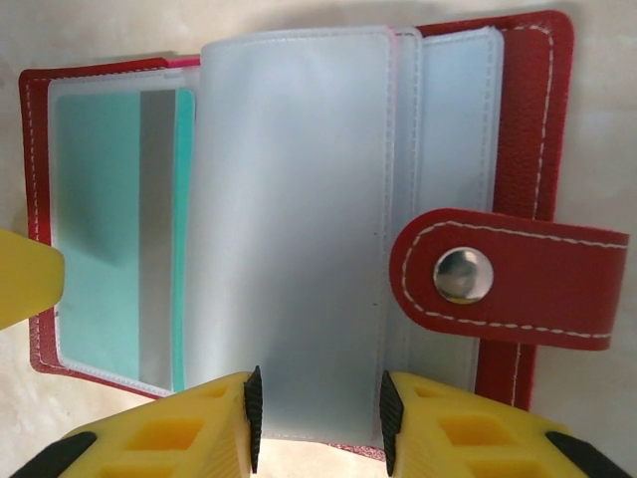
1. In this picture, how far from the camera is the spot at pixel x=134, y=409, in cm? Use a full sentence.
The spot at pixel x=134, y=409 is at a depth of 7.1 cm.
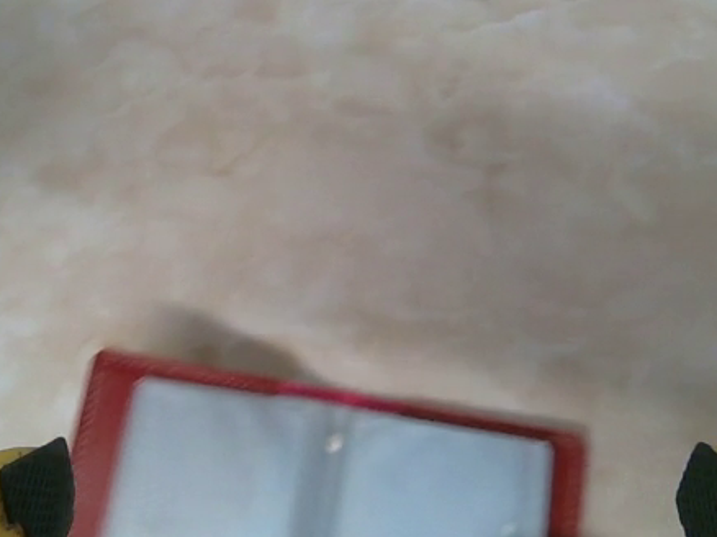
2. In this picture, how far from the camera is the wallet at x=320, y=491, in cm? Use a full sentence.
The wallet at x=320, y=491 is at a depth of 20.7 cm.
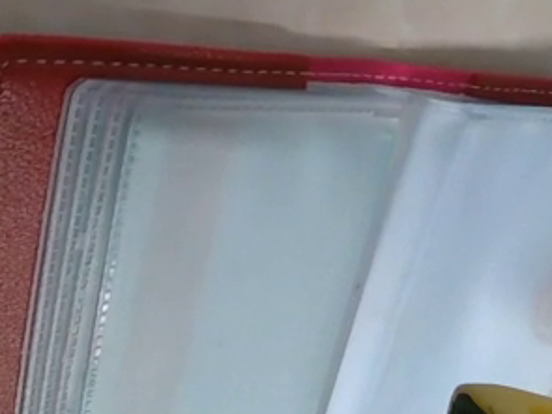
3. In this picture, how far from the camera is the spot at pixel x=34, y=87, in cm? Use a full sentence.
The spot at pixel x=34, y=87 is at a depth of 9.7 cm.
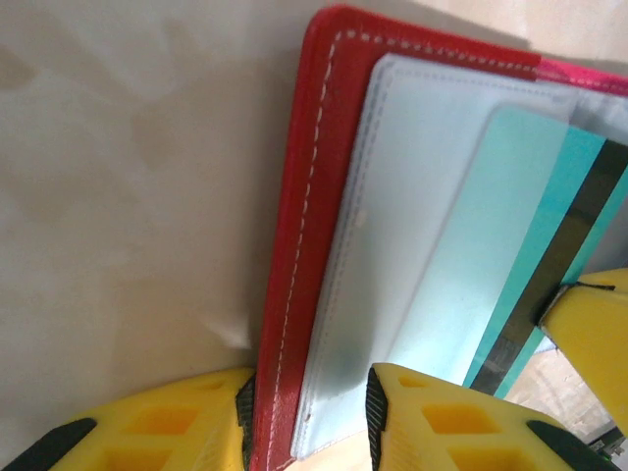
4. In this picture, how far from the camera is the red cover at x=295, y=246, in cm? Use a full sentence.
The red cover at x=295, y=246 is at a depth of 7.0 cm.
